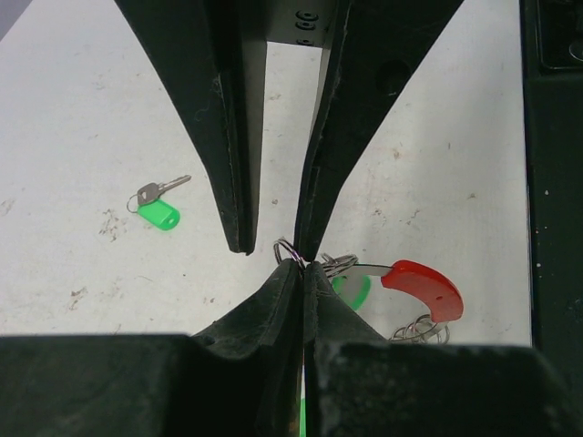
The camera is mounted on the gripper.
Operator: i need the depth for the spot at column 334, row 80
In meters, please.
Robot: Roughly 0.091 m
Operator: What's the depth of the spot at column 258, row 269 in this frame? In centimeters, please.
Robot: Roughly 30.9 cm
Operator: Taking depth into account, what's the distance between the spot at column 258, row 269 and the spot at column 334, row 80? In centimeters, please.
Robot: Roughly 23.3 cm
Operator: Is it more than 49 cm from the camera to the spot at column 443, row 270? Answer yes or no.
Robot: No
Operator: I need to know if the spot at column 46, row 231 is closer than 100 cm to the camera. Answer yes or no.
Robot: Yes
